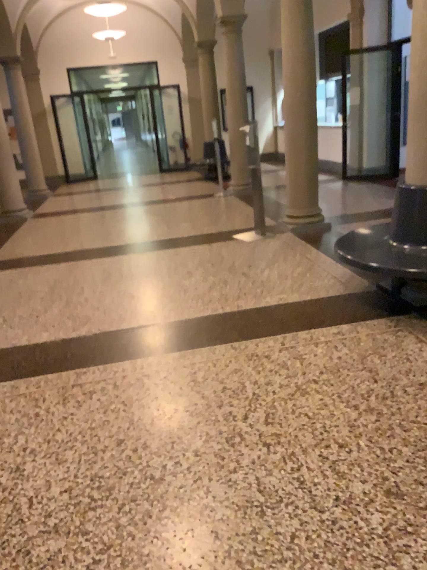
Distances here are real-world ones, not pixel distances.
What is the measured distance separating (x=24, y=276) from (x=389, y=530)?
4.22 m

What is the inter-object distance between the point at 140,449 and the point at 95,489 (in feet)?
0.93

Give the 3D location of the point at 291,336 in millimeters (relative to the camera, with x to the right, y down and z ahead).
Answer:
(527, 384, 3176)

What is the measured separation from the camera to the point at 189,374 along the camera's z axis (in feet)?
9.34

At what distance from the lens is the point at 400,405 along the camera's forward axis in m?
2.36

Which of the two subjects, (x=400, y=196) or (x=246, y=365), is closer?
(x=246, y=365)

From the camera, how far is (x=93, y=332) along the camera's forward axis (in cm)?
353

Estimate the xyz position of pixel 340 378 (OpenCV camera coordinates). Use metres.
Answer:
(0.71, 0.55, 2.64)

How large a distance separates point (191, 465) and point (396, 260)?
6.45 feet

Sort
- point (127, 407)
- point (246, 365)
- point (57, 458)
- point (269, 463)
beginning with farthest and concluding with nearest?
point (246, 365), point (127, 407), point (57, 458), point (269, 463)

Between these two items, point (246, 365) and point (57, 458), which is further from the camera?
point (246, 365)

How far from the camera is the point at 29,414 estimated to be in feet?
8.50

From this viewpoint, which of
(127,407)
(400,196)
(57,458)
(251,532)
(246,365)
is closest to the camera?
(251,532)

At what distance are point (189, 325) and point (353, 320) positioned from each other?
3.84 feet

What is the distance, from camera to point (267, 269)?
448 centimetres

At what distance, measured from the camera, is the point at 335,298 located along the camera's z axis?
3668 millimetres

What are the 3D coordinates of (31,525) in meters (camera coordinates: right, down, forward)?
(-0.72, 0.97, 1.87)

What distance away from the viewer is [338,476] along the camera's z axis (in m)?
1.96

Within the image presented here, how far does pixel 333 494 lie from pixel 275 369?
0.98m

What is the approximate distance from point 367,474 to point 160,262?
340 centimetres

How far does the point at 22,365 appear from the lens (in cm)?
314

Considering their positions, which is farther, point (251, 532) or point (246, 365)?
point (246, 365)

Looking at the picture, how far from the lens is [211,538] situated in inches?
68.2
